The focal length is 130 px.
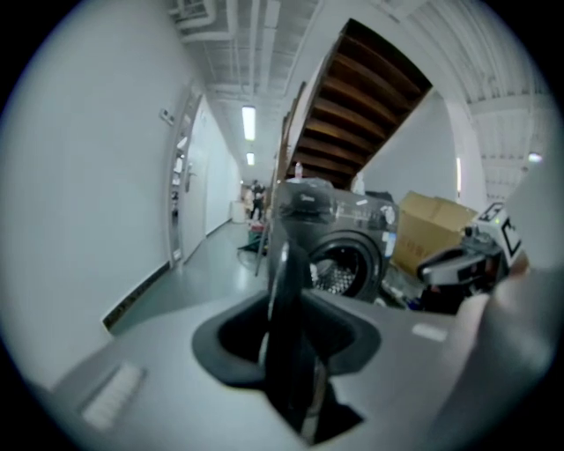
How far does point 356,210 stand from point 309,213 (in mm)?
188

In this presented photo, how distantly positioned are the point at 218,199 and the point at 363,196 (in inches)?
116.46

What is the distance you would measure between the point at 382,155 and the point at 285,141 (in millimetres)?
1531

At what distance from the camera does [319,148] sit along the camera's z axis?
165.6 cm

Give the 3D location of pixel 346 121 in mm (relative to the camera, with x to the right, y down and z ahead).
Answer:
(797, -1305, 1301)

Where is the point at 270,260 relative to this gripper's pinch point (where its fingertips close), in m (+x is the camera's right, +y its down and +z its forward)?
(-0.055, 0.073, 0.378)

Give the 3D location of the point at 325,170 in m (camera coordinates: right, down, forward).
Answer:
(0.750, -0.986, 2.154)

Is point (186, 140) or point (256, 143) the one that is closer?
point (186, 140)

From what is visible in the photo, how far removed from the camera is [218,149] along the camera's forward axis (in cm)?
220.5

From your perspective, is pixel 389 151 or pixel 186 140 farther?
pixel 389 151

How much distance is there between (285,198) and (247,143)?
3.805 meters

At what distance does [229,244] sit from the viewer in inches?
85.47

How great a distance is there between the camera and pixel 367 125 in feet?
4.196

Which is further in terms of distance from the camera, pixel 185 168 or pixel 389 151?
pixel 389 151

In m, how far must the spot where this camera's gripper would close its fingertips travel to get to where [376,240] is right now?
0.554

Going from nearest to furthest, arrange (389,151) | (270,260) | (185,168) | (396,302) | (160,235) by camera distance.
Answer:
(270,260)
(396,302)
(160,235)
(185,168)
(389,151)

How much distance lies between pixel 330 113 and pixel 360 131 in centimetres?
56.0

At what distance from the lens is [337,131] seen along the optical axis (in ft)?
4.718

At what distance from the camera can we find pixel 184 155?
1091mm

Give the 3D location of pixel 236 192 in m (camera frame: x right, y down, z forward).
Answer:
(-1.542, -1.156, 4.250)

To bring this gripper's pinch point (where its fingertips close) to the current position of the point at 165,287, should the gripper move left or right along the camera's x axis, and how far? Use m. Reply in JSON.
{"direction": "left", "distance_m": 1.018}

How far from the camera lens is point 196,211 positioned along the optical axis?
5.482 feet

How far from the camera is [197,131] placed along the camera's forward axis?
47.26 inches

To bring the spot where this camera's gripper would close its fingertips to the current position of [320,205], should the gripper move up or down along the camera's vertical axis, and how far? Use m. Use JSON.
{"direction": "up", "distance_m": 0.128}

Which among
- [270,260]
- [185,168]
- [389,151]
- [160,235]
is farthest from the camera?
[389,151]

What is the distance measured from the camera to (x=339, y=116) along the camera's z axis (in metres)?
1.216

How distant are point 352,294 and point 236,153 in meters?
4.592
